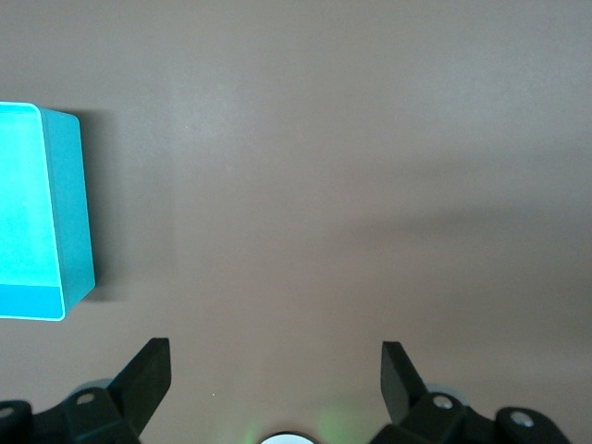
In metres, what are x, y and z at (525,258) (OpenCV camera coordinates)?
(0.391, 0.056, 0.612)

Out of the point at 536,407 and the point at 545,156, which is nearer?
the point at 545,156

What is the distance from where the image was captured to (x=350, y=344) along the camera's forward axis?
2.154 feet

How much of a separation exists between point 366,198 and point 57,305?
1.779ft

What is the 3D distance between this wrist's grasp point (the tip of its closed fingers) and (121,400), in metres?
0.069

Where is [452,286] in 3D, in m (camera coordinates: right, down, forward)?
(0.270, 0.106, 0.627)

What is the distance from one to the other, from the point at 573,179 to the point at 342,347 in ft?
1.576

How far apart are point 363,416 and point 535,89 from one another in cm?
64.6

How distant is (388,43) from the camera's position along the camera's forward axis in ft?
1.770

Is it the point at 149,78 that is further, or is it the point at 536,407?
the point at 536,407

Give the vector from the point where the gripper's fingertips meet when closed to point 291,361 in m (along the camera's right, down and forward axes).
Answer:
(-0.003, 0.190, 0.503)

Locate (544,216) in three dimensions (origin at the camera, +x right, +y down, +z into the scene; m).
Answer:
(0.411, -0.015, 0.595)

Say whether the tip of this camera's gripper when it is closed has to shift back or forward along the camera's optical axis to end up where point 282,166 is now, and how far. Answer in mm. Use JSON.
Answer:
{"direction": "forward", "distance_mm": 421}

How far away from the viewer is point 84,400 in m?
0.102

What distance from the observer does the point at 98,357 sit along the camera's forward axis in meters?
0.674

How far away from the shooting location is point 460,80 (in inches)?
21.63

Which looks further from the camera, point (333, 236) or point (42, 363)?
point (42, 363)

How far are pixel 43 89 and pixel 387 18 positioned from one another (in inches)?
21.56

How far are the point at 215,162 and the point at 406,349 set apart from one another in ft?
1.562

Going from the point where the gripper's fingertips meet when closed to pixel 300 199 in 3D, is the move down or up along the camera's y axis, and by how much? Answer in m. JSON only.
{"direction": "up", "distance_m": 0.107}

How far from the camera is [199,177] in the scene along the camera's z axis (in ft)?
1.943

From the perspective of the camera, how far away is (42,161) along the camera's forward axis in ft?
1.944

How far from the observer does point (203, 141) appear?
0.579 metres

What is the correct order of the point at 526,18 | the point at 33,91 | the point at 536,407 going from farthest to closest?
the point at 536,407
the point at 33,91
the point at 526,18

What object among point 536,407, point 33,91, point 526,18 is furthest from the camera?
point 536,407

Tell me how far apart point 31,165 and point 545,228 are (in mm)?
869

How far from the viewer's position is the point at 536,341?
2.125 ft
